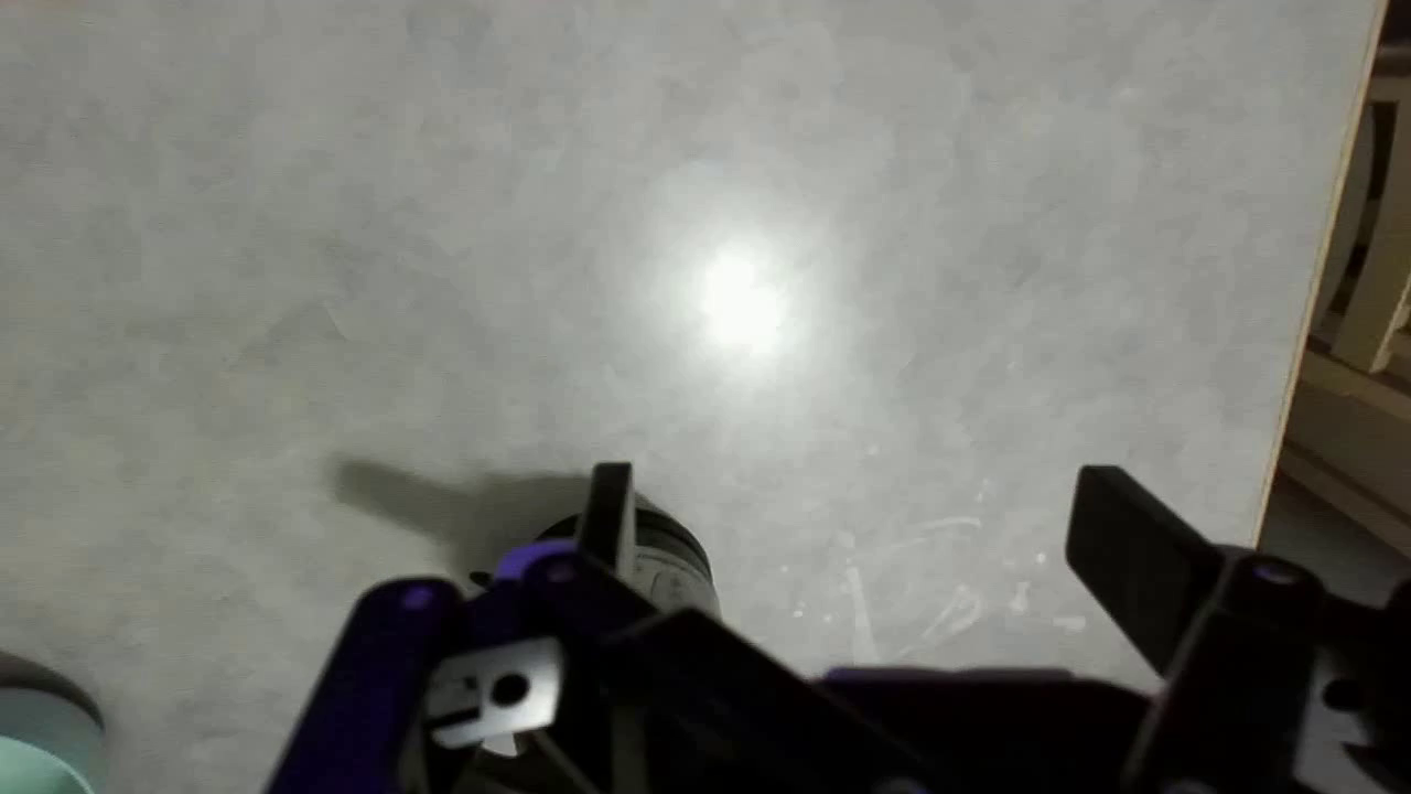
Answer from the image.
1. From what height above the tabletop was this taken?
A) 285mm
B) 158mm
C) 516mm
C)
